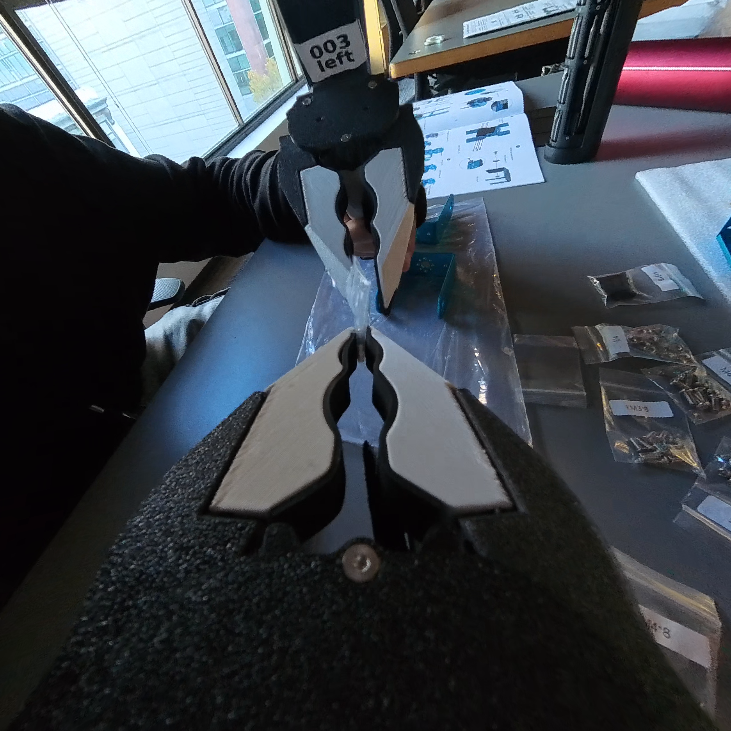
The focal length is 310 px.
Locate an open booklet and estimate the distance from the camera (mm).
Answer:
[477,150], 438 mm

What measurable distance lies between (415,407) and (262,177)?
1.263 ft

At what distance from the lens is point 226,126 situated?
2.37 metres

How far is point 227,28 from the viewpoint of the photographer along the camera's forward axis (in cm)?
235.6

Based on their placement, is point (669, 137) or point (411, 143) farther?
point (669, 137)

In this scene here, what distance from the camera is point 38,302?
29.5cm

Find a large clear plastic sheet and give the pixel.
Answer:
(456, 352)

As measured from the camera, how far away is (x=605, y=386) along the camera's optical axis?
19.9cm

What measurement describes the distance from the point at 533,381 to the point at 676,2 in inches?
44.02

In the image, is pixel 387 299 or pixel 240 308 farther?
pixel 240 308

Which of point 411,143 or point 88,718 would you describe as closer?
point 88,718

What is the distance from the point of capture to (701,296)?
22.3 cm

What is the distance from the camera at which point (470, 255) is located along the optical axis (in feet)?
1.01

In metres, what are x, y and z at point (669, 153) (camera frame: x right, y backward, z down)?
(0.323, -0.332, -0.225)

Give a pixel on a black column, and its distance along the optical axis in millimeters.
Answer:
(578, 89), 320 millimeters

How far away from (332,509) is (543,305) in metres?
0.24

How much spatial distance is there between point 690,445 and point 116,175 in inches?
21.55

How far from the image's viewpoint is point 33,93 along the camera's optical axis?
1.37 m

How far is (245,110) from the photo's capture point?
8.451ft

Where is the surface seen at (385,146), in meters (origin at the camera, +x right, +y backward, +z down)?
(0.012, -0.191, -0.135)
